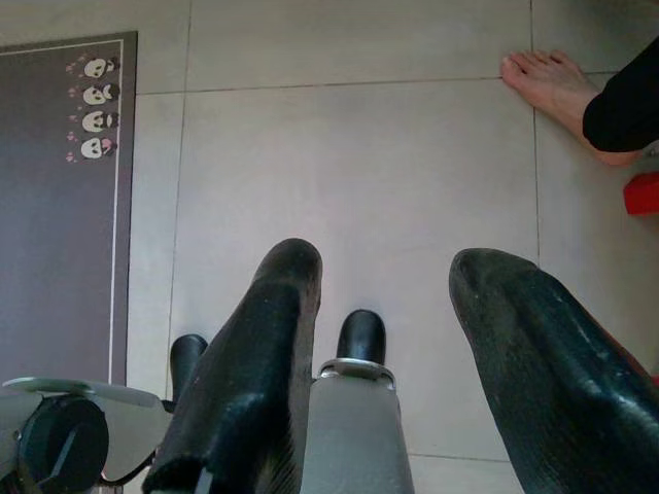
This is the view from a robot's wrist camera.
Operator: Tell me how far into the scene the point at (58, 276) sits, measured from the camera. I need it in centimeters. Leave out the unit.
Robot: 68.7
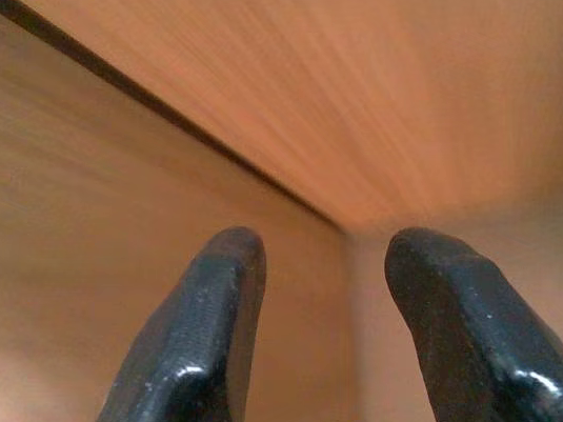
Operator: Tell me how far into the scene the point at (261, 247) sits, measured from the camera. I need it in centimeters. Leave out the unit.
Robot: 9.5
